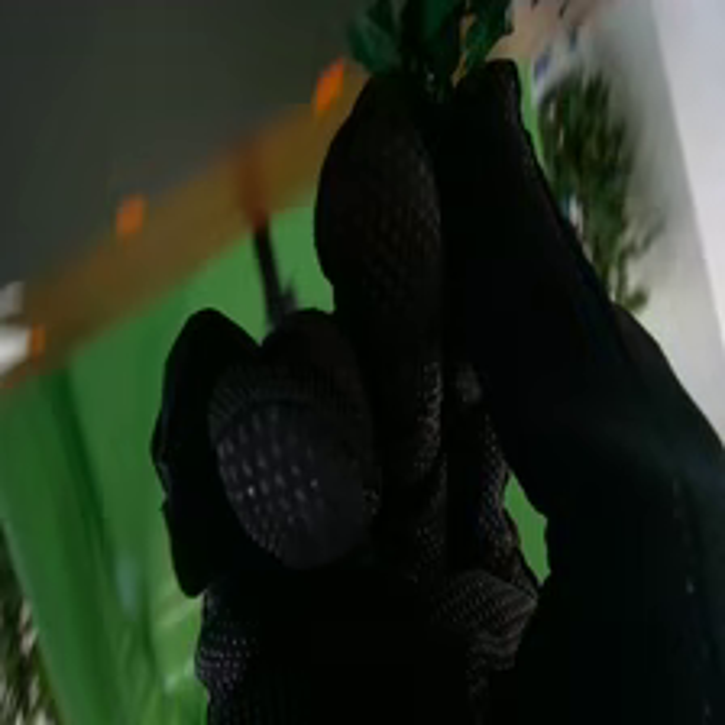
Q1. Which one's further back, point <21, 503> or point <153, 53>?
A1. Point <21, 503>

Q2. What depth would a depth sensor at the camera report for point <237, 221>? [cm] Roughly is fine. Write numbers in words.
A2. Thirty-six centimetres

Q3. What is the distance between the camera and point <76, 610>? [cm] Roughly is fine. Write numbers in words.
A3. One hundred fifteen centimetres

